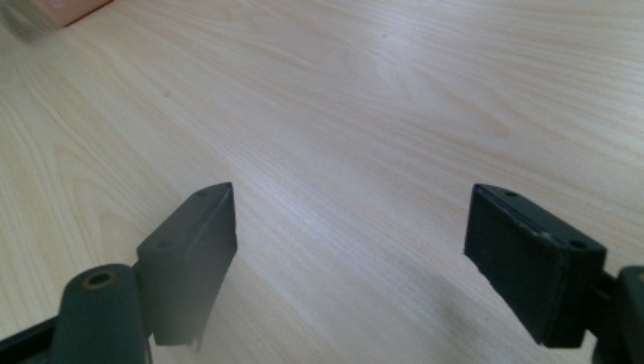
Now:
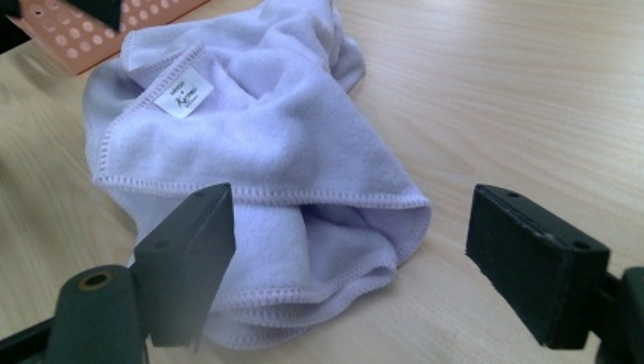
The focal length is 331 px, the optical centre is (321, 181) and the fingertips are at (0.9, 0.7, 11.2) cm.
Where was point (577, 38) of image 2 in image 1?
out of view
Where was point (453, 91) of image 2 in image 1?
[484, 43]
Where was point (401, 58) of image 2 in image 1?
[422, 6]
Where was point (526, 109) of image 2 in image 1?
[570, 63]
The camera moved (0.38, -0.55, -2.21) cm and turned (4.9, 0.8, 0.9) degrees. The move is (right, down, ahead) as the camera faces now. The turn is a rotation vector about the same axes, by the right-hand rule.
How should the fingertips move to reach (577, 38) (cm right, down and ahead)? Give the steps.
Match in image 1: out of view, so can't triangulate
Depth by eye ≈ 25.0 cm
Right of the camera ≈ 19.6 cm
Down from the camera ≈ -10.9 cm
From the fingertips = (right, down, depth) - fingertips = (19.6, -10.9, 25.0) - (0.9, 0.7, 11.2) = (18.7, -11.6, 13.8) cm
Is that point where the fingertips would close? no
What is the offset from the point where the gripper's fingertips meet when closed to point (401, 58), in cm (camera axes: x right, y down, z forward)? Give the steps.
Match in image 1: (422, 6)
Lens distortion: small
Without the rotation = (422, 6) rotated by (-4.9, -0.8, -0.9) degrees = (411, 40)
Parallax in y = 40 - 58 = -18 px
Pixels from centre = 40 - 181 = -141 px
Depth = (focal length × move down - pixels from centre × move ahead) / parallax = (331 × (-0.55) - (-141) × (-2.21)) / (-18) = (-182.05 - 311.61) / (-18) = -493.66 / (-18) = 27.4 cm
Right of the camera = (x - centre x) × depth / focal length = (401 - 321) × 27.4 / 331 = 6.6 cm
Down from the camera = (y - centre y) × depth / focal length = (58 - 181) × 27.4 / 331 = -10.2 cm
From the fingertips = (right, down, depth) - fingertips = (6.6, -10.2, 27.4) - (0.9, 0.7, 11.2) = (5.7, -10.9, 16.2) cm
Is that point where the fingertips would close? no
